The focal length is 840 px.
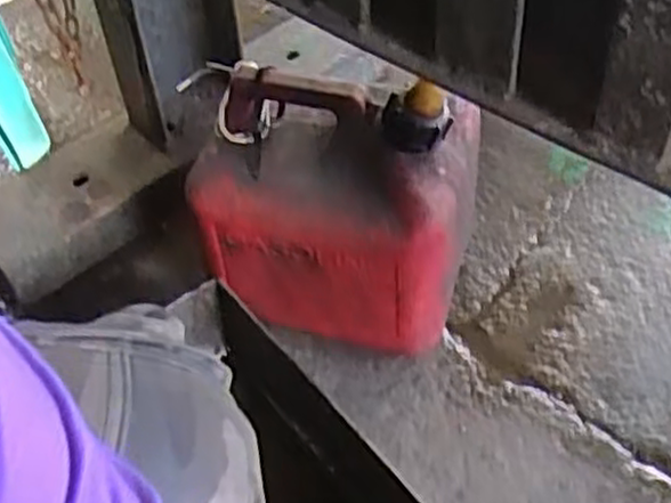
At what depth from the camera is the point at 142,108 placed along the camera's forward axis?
38.53 inches

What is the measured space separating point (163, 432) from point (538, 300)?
57.3cm

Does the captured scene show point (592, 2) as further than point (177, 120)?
No

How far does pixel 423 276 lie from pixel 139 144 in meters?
0.442

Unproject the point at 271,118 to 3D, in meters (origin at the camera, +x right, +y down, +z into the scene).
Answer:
(-0.060, -0.124, 0.768)

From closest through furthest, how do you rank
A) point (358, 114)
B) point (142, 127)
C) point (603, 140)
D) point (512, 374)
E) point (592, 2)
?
point (603, 140) → point (592, 2) → point (358, 114) → point (512, 374) → point (142, 127)

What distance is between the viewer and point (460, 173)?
0.728 meters

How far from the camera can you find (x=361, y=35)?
1.615 ft

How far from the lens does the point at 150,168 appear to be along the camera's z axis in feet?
3.089

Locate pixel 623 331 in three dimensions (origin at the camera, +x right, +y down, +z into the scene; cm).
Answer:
(28.7, 7.9, 83.9)

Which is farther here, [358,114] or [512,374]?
[512,374]

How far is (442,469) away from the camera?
2.460 feet

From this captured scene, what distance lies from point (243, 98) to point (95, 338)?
40.0 cm

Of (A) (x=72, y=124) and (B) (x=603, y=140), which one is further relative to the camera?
(A) (x=72, y=124)

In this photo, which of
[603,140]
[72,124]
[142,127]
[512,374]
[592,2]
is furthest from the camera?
[72,124]

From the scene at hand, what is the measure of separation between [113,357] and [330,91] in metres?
0.390

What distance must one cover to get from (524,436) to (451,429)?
0.216 feet

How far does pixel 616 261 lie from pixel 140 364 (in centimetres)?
63.8

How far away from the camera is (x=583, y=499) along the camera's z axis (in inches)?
28.43

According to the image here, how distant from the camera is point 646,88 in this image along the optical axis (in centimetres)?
37.3

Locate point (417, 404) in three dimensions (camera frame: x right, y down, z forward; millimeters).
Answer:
(77, 144, 800)

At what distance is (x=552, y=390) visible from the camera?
798mm

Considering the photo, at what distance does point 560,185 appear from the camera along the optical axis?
98.3cm
